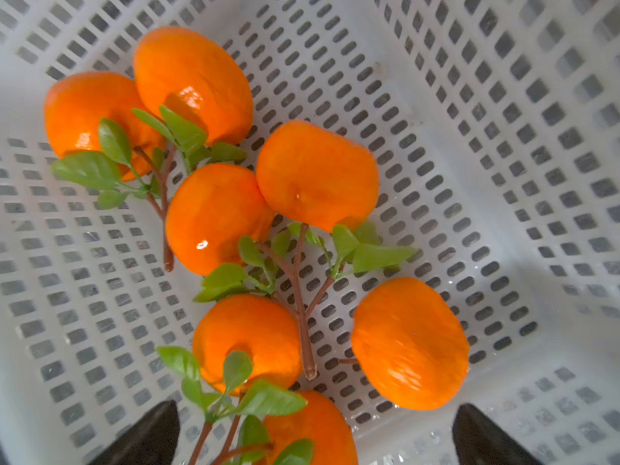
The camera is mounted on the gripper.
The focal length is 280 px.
[INFO] the orange seen at (316, 171) longest dimension (meters): 0.06
